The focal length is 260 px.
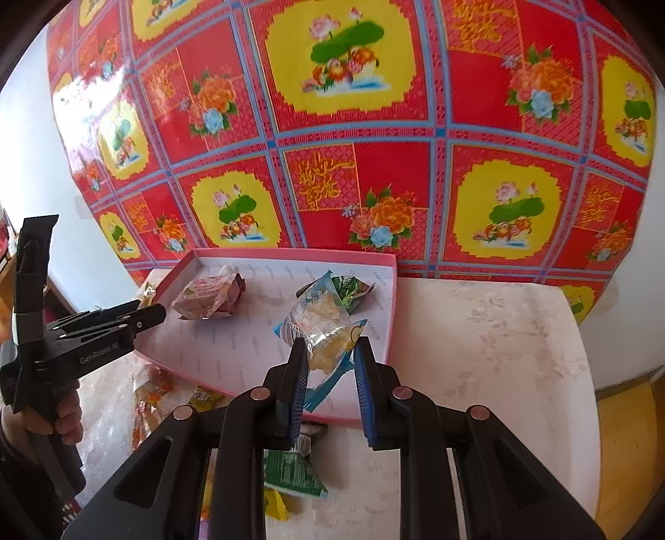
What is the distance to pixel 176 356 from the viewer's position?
0.749 feet

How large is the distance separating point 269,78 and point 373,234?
0.18 meters

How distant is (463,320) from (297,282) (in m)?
0.18

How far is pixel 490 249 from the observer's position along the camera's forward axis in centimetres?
22.7

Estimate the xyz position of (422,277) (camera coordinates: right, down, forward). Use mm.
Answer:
(100, -1, 276)

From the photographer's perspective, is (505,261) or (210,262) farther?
(210,262)

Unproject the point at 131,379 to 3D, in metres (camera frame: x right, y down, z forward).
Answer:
(-0.237, 0.118, 0.213)

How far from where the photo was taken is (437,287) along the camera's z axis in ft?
0.83

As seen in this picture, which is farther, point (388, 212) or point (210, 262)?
point (210, 262)

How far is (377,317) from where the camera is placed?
23.4cm

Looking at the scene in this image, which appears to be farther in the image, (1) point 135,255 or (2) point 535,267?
(1) point 135,255

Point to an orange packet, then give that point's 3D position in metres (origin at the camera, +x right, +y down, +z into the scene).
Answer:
[150, 395], at (-0.185, 0.118, 0.188)

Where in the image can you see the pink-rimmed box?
[391, 299]

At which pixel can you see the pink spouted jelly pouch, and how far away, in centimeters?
[206, 298], 23.0 centimeters

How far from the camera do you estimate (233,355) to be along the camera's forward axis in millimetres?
225

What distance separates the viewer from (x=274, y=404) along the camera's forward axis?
0.07m

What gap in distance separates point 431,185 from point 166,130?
28.1 cm

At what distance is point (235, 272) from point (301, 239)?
8.8 centimetres

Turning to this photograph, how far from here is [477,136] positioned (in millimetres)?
156

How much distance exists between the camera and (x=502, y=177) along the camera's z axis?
6.79 inches

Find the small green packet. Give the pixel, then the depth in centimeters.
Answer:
(351, 291), 22.9 centimeters

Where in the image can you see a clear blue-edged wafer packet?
(322, 332)
